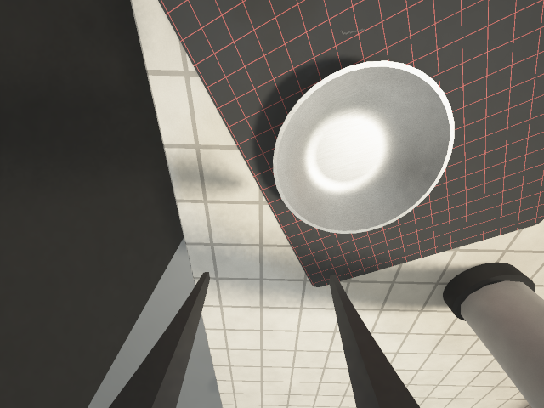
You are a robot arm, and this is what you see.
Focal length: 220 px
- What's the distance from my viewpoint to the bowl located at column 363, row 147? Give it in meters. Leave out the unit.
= 0.191
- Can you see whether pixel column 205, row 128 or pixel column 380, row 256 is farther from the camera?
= pixel column 380, row 256
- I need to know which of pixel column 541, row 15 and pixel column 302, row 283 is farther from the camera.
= pixel column 302, row 283
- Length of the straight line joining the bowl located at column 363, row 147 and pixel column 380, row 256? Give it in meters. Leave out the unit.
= 0.138
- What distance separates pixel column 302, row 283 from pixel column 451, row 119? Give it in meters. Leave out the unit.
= 0.227
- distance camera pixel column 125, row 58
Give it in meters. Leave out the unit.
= 0.653
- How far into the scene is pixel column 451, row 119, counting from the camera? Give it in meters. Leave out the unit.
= 0.150
